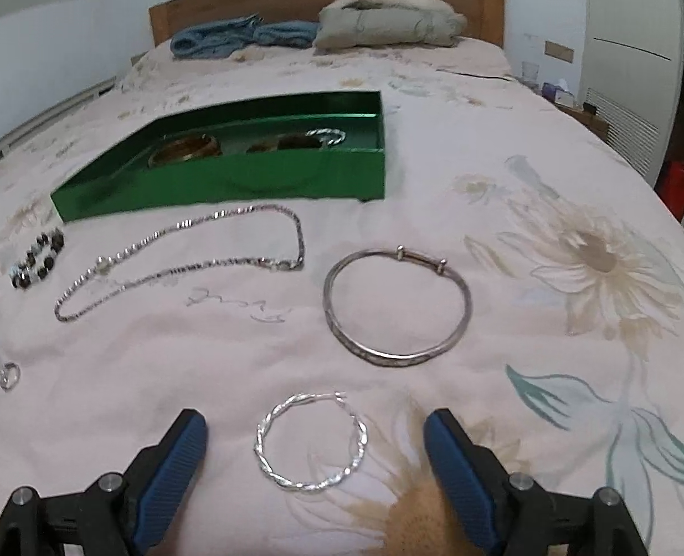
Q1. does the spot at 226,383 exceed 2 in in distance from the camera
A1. yes

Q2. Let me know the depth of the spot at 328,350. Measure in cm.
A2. 13.1 cm, roughly.

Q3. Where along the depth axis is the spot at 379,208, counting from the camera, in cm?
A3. Somewhere near 20.7 cm.

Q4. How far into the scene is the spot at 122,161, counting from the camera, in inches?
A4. About 12.7 in from the camera.

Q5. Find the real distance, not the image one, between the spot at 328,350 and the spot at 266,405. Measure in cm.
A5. Roughly 3.3 cm.

